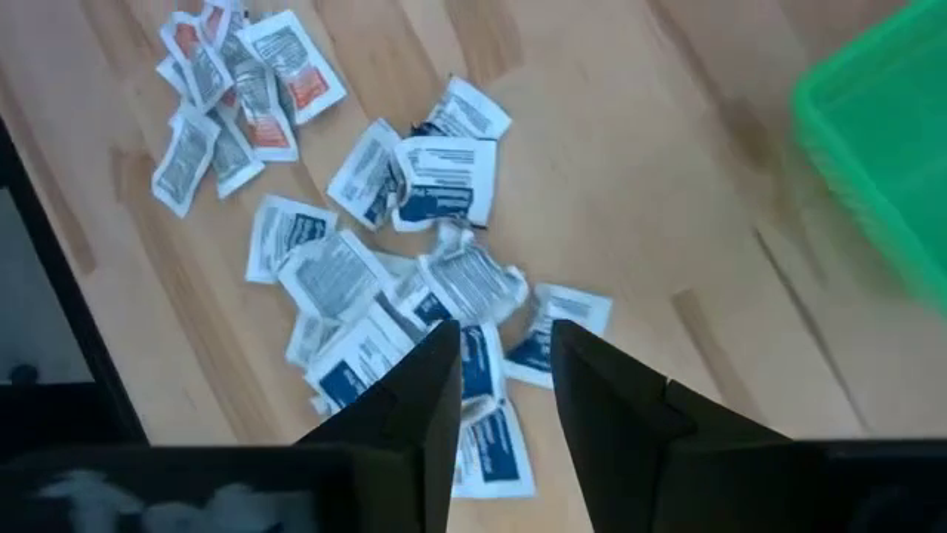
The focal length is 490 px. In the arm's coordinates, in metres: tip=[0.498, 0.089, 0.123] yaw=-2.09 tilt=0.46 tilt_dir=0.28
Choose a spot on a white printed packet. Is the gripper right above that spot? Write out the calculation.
White printed packet: at (570, 304)
Spot straight below the gripper: (581, 294)
Gap right in the picture ≈ -0.004 m
Gap up in the picture ≈ -0.005 m
Picture right, in the arm's axes = (cos(yaw), sin(yaw)) = (cos(-2.09), sin(-2.09)) = (-0.496, -0.868)
Picture up, in the arm's axes = (-sin(yaw), cos(yaw)) = (0.868, -0.496)
Move = gap right · picture right + gap up · picture up = -0.004 · (-0.496, -0.868) + (-0.005) · (0.868, -0.496) = (-0.002, 0.006) m
Target = tip + move = (0.498, 0.089) + (-0.002, 0.006) = (0.496, 0.095) m
Distance to move = √((-0.002)² + 0.006²) = 0.006 m
Lined up (within 0.02 m)? 0.006 < 0.02, so yes
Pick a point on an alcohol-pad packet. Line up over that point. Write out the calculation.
Alcohol-pad packet: at (491, 468)
Spot straight below the gripper: (581, 294)
Gap right in the picture ≈ -0.042 m
Gap up in the picture ≈ -0.091 m
Picture right, in the arm's axes = (cos(yaw), sin(yaw)) = (cos(-2.09), sin(-2.09)) = (-0.496, -0.868)
Picture up, in the arm's axes = (-sin(yaw), cos(yaw)) = (0.868, -0.496)
Move = gap right · picture right + gap up · picture up = -0.042 · (-0.496, -0.868) + (-0.091) · (0.868, -0.496) = (-0.058, 0.082) m
Target = tip + move = (0.498, 0.089) + (-0.058, 0.082) = (0.440, 0.171) m
Distance to move = √((-0.058)² + 0.082²) = 0.100 m
Lined up before moving (within 0.02 m)? 0.100 ≥ 0.02, so no
